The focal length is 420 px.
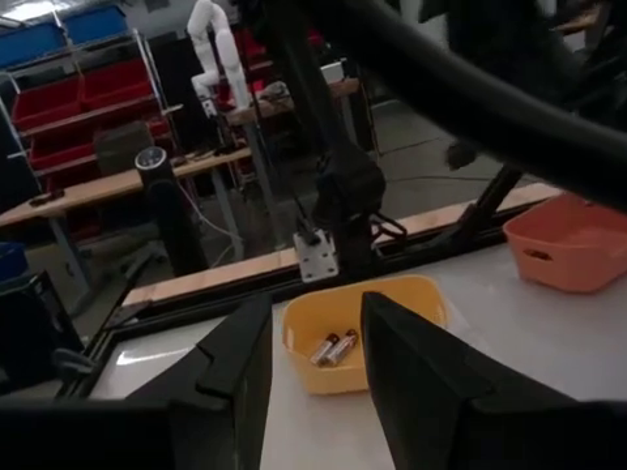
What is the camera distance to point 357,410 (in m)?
0.38

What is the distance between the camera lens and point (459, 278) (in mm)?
535

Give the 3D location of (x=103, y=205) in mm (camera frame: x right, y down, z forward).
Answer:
(-1652, -232, 3188)

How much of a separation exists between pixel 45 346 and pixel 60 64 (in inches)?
97.73

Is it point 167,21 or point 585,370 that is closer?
point 585,370

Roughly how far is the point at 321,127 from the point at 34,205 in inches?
120.36

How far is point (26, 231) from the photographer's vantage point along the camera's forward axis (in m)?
3.25

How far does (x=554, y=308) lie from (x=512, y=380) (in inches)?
17.21

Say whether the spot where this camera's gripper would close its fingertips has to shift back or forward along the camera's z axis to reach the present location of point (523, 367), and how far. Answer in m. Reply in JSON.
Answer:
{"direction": "forward", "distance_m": 0.272}

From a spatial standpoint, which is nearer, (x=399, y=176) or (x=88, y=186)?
(x=88, y=186)

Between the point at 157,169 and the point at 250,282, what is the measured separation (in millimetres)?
1050

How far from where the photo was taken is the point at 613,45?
523 millimetres

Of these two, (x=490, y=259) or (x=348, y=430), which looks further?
(x=490, y=259)

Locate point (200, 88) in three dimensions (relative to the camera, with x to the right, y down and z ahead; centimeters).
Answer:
(-69.5, -90.2, 254.4)

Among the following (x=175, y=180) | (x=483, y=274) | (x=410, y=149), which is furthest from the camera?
(x=410, y=149)

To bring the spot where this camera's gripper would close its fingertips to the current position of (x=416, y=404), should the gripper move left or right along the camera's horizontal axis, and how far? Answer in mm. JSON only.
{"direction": "right", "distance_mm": 18}

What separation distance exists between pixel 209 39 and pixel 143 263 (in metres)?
1.74

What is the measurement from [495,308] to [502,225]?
0.18 meters

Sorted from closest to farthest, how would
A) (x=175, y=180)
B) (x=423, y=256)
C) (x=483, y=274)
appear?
1. (x=483, y=274)
2. (x=423, y=256)
3. (x=175, y=180)

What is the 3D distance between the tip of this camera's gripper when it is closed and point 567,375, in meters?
0.34

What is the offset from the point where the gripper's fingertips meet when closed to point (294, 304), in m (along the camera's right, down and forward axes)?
(-0.021, 0.054, 0.340)

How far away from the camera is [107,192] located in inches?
103.59

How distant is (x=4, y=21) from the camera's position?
10.791 feet

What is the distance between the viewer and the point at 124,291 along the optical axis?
116.63 inches

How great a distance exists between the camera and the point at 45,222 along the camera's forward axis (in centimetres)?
325.2

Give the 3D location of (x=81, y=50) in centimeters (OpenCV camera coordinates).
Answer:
(-190.2, -152.0, 329.9)

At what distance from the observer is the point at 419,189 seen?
3.17 meters
